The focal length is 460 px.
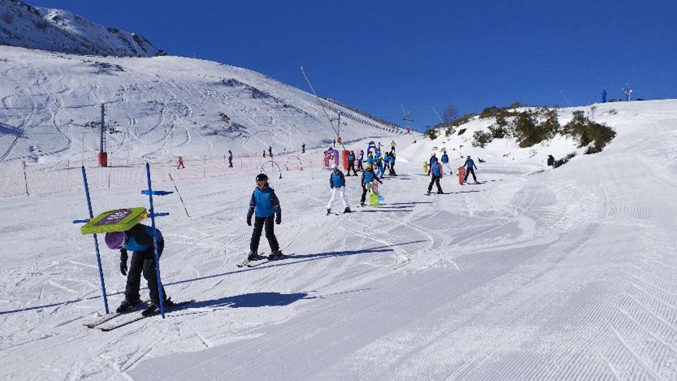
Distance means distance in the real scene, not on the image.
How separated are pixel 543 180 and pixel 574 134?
11186mm

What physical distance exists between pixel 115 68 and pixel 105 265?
71.2m

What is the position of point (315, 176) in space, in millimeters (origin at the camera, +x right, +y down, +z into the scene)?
(-1301, -803, 26203)

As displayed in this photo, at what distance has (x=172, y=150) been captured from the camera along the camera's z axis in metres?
47.3

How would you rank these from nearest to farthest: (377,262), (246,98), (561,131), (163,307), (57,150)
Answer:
(163,307) → (377,262) → (561,131) → (57,150) → (246,98)

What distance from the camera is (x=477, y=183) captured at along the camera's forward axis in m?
20.6

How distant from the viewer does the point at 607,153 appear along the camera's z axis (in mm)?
20844

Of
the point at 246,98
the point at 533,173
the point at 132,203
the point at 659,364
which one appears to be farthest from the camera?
the point at 246,98

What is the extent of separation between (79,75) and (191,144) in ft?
87.4

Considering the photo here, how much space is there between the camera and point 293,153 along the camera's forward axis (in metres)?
52.0

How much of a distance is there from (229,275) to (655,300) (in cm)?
618

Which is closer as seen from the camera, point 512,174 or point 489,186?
point 489,186

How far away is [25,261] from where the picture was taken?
9.97m

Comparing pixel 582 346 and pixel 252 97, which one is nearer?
pixel 582 346

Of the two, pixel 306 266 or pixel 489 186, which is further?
pixel 489 186

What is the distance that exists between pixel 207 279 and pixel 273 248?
160 centimetres

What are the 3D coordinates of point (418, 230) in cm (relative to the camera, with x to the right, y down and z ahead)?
(194, 97, 1116)

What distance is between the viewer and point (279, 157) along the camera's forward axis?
151ft

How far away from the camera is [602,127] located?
25.4 metres

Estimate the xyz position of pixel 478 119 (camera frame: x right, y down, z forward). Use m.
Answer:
(12.29, -6.23, 40.34)

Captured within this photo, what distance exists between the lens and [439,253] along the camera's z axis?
862cm

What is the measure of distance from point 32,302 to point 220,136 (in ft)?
163

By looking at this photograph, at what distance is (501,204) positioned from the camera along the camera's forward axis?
47.1 feet
